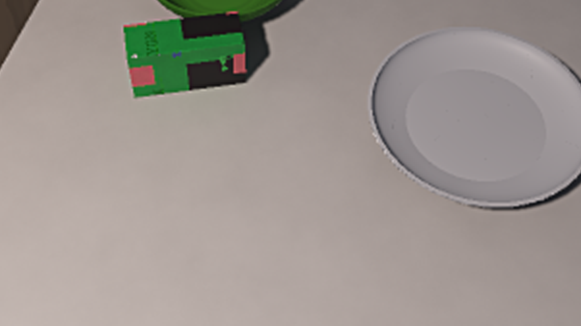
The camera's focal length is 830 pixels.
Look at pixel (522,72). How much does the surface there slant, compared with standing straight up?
~70°.

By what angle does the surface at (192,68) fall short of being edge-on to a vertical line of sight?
~0°.

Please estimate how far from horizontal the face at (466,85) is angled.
~0°.

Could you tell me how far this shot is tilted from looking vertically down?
~34°.

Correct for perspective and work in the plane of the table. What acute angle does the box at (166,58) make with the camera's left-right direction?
~11°.

